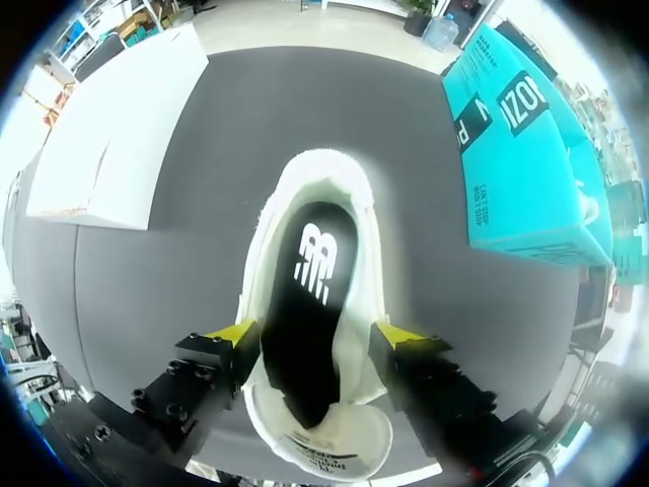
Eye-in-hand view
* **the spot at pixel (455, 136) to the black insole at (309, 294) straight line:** 280 mm
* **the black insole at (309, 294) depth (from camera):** 159 mm
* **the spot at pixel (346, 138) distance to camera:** 215 mm
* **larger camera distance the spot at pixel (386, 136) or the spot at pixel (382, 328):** the spot at pixel (386, 136)
